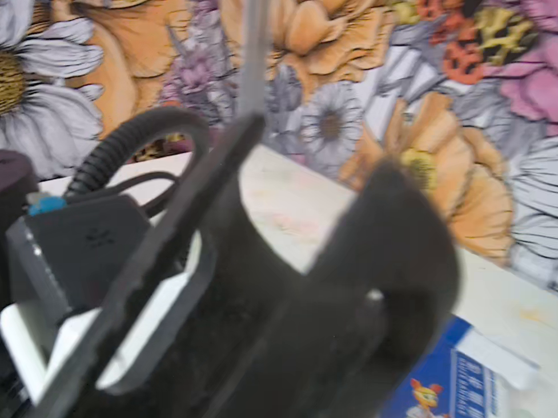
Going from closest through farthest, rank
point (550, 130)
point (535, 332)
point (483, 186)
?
1. point (535, 332)
2. point (550, 130)
3. point (483, 186)

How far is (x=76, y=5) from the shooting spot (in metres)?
0.547

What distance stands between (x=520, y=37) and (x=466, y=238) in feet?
0.654

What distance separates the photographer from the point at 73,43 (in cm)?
55.6

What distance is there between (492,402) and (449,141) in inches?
12.62

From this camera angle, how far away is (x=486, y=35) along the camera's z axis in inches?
18.97

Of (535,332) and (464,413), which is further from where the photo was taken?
(535,332)

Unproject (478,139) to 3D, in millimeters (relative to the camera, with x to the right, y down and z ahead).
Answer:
(214, -66, 502)

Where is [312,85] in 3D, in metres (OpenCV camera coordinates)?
(0.044, -0.178, 0.675)

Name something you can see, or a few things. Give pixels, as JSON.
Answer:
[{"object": "black clip", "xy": [253, 367]}]

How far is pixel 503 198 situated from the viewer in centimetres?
49.2

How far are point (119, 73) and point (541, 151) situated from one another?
1.825 feet

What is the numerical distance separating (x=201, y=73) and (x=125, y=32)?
0.148m

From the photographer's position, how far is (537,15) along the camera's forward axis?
1.473ft

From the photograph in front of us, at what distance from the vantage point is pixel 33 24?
1.693 ft

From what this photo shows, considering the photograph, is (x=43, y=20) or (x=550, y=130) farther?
(x=43, y=20)

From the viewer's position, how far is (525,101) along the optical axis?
1.526 feet

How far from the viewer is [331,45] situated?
63.4cm
